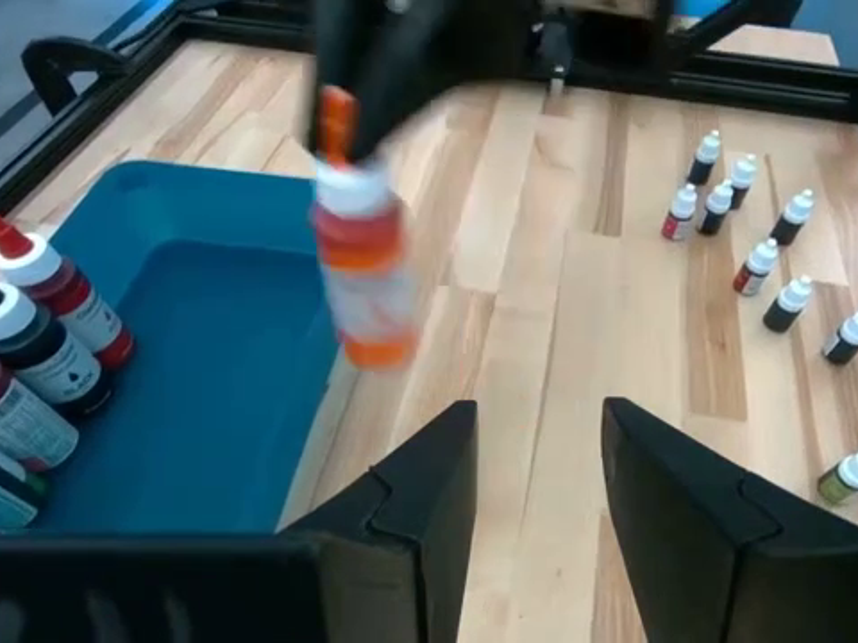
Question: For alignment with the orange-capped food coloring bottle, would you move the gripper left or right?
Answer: Left

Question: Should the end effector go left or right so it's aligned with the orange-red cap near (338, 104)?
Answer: Left

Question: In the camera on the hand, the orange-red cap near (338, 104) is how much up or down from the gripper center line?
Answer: 59 mm up

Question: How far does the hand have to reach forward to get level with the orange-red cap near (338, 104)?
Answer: 108 mm

